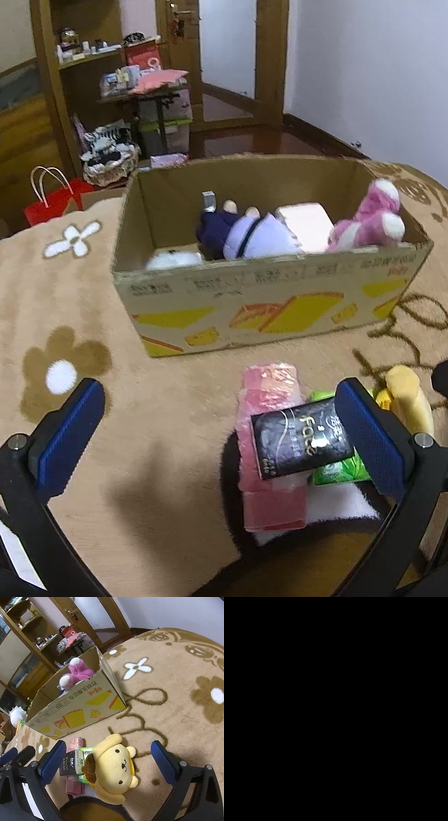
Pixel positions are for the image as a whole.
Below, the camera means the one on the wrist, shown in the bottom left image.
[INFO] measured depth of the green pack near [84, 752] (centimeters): 18
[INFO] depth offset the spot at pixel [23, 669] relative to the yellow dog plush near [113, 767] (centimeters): 90
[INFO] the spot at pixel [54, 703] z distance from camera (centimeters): 18
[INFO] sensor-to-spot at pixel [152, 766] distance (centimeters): 15
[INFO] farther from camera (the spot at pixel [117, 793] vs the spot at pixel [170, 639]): spot at pixel [170, 639]
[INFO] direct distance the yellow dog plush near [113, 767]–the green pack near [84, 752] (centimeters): 8
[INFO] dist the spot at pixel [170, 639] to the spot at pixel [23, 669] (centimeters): 167
